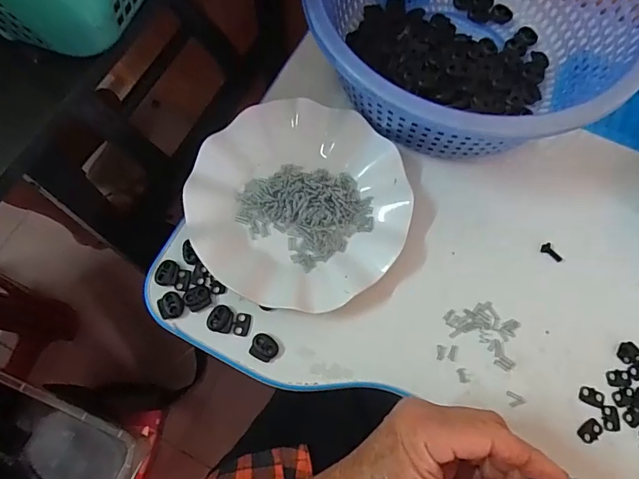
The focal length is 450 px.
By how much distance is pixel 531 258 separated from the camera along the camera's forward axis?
0.38 meters

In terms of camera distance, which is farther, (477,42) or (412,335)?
(477,42)

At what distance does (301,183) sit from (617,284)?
274mm

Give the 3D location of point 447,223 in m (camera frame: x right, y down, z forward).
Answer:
(0.110, -0.014, 0.391)

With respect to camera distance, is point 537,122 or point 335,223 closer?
point 537,122

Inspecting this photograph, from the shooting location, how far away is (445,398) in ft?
1.12

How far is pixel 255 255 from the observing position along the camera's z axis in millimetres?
370

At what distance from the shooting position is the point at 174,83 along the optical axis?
4.145 feet

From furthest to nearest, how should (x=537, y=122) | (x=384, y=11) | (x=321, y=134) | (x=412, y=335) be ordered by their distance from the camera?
1. (x=384, y=11)
2. (x=321, y=134)
3. (x=412, y=335)
4. (x=537, y=122)

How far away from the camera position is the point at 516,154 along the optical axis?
1.351 feet

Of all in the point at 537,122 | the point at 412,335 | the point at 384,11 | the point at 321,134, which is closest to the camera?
the point at 537,122

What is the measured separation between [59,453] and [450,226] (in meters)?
0.59

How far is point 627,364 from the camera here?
35.3cm

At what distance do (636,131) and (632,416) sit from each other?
0.889ft

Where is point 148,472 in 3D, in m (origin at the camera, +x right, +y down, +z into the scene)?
(-0.337, 0.459, 0.880)

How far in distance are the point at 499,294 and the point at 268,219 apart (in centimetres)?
20.0

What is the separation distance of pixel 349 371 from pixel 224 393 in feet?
2.34

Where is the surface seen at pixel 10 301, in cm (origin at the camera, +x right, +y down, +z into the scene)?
(-55.5, 11.2, 79.8)

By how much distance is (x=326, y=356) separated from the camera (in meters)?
0.35

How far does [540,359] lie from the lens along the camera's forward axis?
35.4 cm

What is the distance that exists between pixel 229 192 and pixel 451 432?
0.820 feet

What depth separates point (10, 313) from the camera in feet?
2.59
